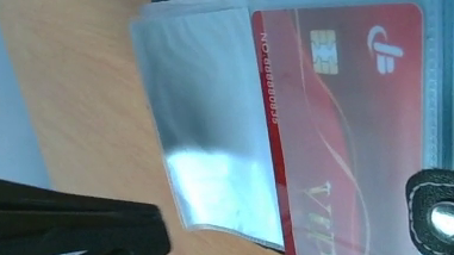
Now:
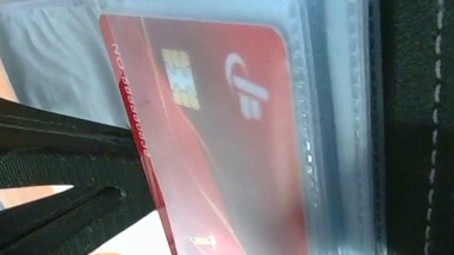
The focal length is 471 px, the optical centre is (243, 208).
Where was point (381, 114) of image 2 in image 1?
out of view
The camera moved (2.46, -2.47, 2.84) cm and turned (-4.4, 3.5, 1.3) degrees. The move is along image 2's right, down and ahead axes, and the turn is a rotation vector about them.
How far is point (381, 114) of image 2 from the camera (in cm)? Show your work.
Match in image 1: out of view, so can't triangulate
Estimated depth: about 6.6 cm
